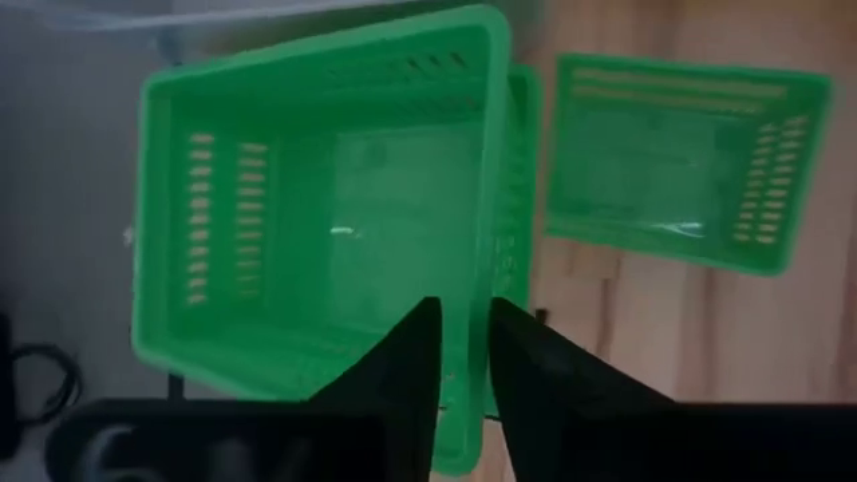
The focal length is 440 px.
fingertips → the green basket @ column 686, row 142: 0.263 metres
